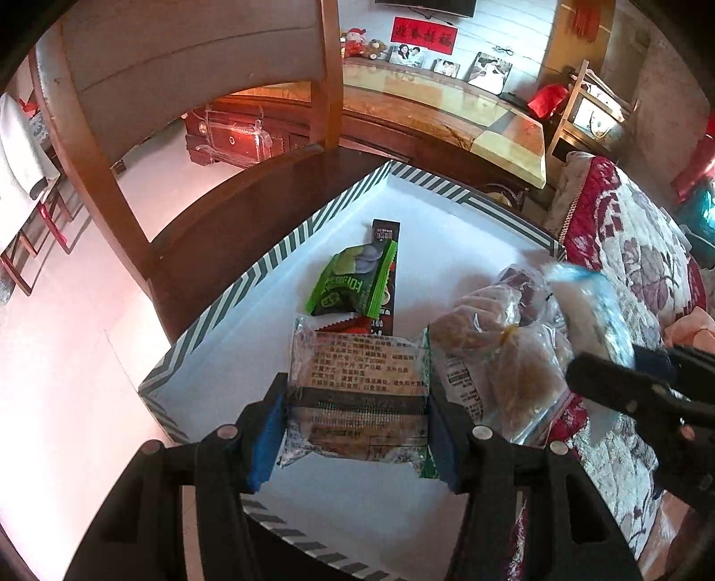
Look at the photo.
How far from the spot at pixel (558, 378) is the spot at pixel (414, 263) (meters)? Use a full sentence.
The segment joining the spot at pixel (414, 263) and the spot at pixel (558, 378) has a length of 0.152 meters.
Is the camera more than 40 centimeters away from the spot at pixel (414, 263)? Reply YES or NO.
NO
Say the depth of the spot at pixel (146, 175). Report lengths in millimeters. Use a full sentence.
The z-distance from the camera to the spot at pixel (146, 175) is 1050 millimeters.
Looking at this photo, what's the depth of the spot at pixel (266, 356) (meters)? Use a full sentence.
The range from the camera to the spot at pixel (266, 356) is 0.177 meters.
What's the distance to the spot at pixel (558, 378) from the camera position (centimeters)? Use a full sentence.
The spot at pixel (558, 378) has a depth from the camera of 13.0 centimeters.
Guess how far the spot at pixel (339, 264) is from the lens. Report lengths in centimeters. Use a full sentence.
Measured from the camera, the spot at pixel (339, 264) is 19.2 centimeters away.
